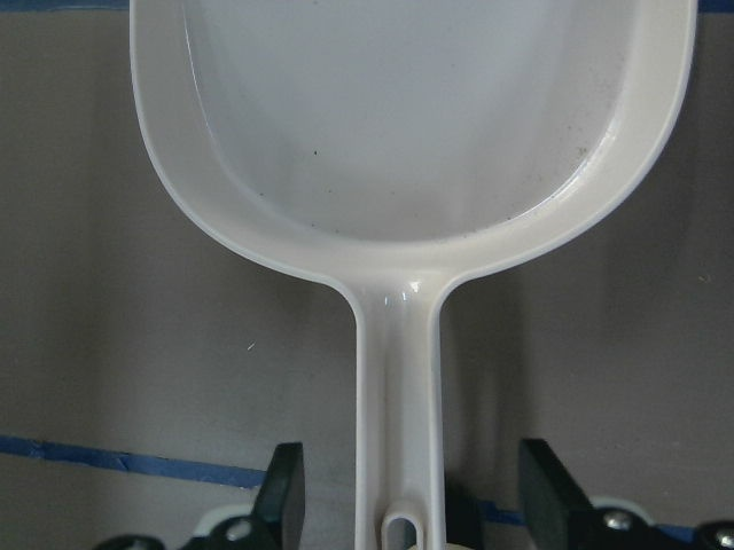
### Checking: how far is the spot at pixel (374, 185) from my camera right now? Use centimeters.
Roughly 25.4 cm from the viewpoint.

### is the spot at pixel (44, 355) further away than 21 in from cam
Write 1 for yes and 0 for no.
0

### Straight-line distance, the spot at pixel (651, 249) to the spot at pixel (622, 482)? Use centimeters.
10.8 cm

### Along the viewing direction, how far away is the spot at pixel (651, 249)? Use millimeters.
Approximately 238 mm.

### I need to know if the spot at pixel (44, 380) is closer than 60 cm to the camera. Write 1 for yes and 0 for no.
1

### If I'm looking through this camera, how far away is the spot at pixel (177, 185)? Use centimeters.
The spot at pixel (177, 185) sits about 22.8 cm away.

